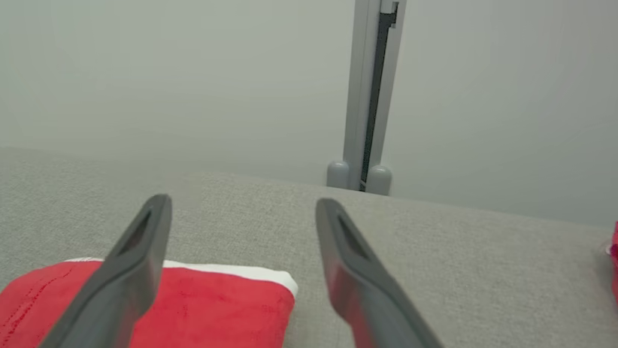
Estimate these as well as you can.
| farther object (point (404, 17) | point (114, 47)) | point (114, 47) |
| point (255, 212) camera distance | 34.9 cm |
| Euclidean point (114, 47)–point (414, 110) | 56.0 cm |
| range point (404, 17) to point (301, 92) | 18.7 cm |
